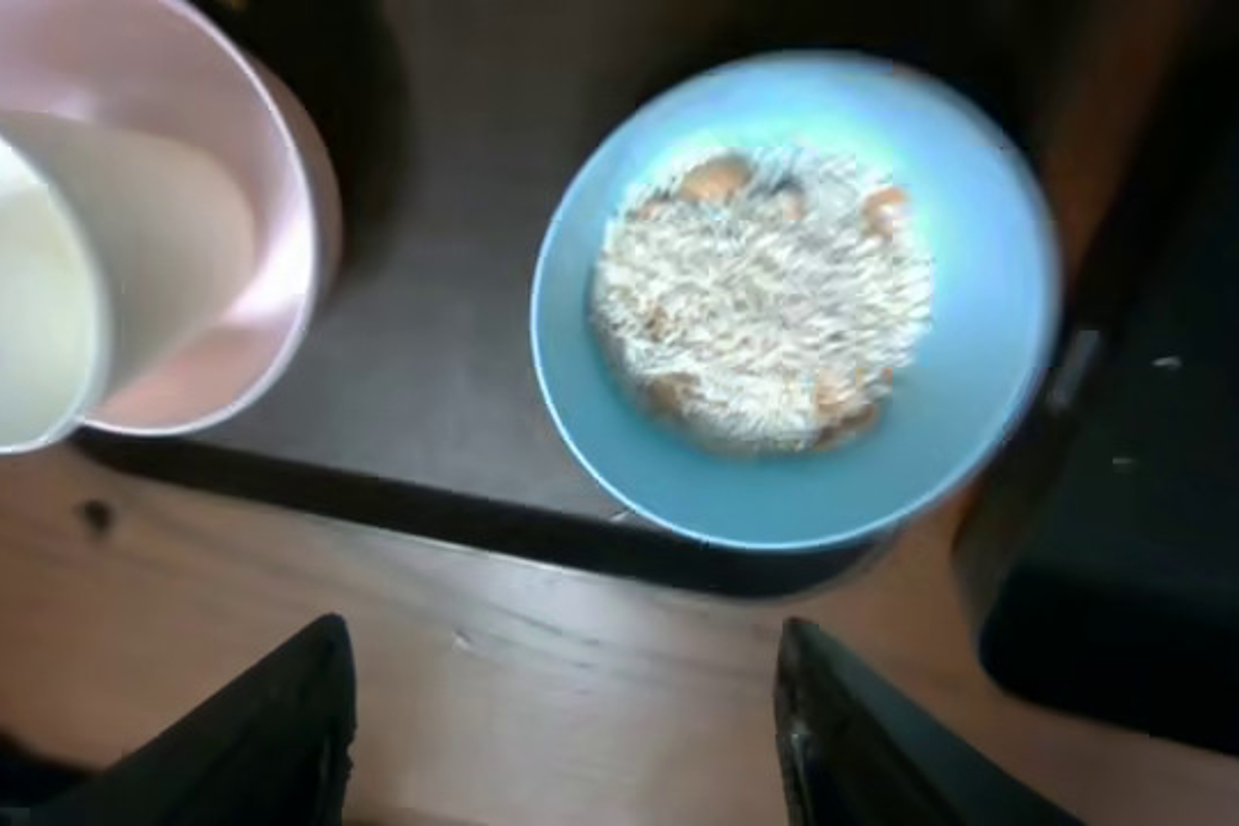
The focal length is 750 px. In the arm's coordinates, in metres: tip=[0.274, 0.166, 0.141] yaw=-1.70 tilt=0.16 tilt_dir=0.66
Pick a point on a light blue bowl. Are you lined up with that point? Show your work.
Light blue bowl: at (840, 102)
Spot straight below the gripper: (606, 399)
Offset right in the picture: about 0.053 m
Offset up in the picture: about 0.076 m
Picture right, in the arm's axes = (cos(yaw), sin(yaw)) = (cos(-1.70), sin(-1.70)) = (-0.129, -0.992)
Picture up, in the arm's axes = (-sin(yaw), cos(yaw)) = (0.992, -0.129)
Move = offset right * picture right + offset up * picture up = 0.053 * (-0.129, -0.992) + 0.076 * (0.992, -0.129) = (0.069, -0.062) m
Goal = tip + move = (0.274, 0.166) + (0.069, -0.062) = (0.343, 0.104) m
Distance to move = sqrt(0.069^2 + (-0.062)^2) = 0.093 m
Lined up (within 0.02 m)? 0.093 >= 0.02, so no
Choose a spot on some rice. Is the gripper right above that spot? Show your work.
Rice: at (762, 278)
Spot straight below the gripper: (606, 399)
Offset right in the picture: about 0.043 m
Offset up in the picture: about 0.032 m
Picture right, in the arm's axes = (cos(yaw), sin(yaw)) = (cos(-1.70), sin(-1.70)) = (-0.129, -0.992)
Picture up, in the arm's axes = (-sin(yaw), cos(yaw)) = (0.992, -0.129)
Move = offset right * picture right + offset up * picture up = 0.043 * (-0.129, -0.992) + 0.032 * (0.992, -0.129) = (0.026, -0.047) m
Goal = tip + move = (0.274, 0.166) + (0.026, -0.047) = (0.300, 0.119) m
Distance to move = sqrt(0.026^2 + (-0.047)^2) = 0.054 m
Lined up (within 0.02 m)? 0.054 >= 0.02, so no
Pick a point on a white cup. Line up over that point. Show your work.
White cup: at (8, 320)
Spot straight below the gripper: (606, 399)
Offset right in the picture: about -0.133 m
Offset up in the picture: about 0.029 m
Picture right, in the arm's axes = (cos(yaw), sin(yaw)) = (cos(-1.70), sin(-1.70)) = (-0.129, -0.992)
Picture up, in the arm's axes = (-sin(yaw), cos(yaw)) = (0.992, -0.129)
Move = offset right * picture right + offset up * picture up = -0.133 * (-0.129, -0.992) + 0.029 * (0.992, -0.129) = (0.046, 0.128) m
Goal = tip + move = (0.274, 0.166) + (0.046, 0.128) = (0.320, 0.294) m
Distance to move = sqrt(0.046^2 + 0.128^2) = 0.136 m
Lined up already (within 0.02 m)? 0.136 >= 0.02, so no
